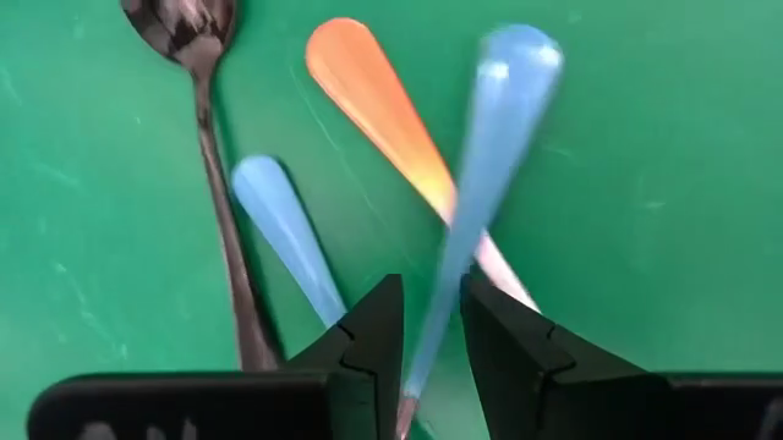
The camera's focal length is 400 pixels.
**Question:** Measure the gap from the fingertips to the orange spoon located at (x=381, y=110). No need to be exact.
**Answer:** About 5 centimetres.

**Question:** Determine the lateral and vertical displacement of the end effector required to align it with the light blue spoon located at (x=482, y=183) in the gripper's own frame. No need to be exact.
**Answer:** Right by 1 centimetre / up by 3 centimetres.

**Question:** How much should the hand move in the plane perpendicular to the gripper's axis to point right at the dark spoon located at (x=201, y=49)? No need to be exact.
**Answer:** Left by 7 centimetres / up by 6 centimetres.

**Question:** How far away does the dark spoon located at (x=201, y=49) sit from the point where this was shot? No need to be exact.
**Answer:** About 12 centimetres.

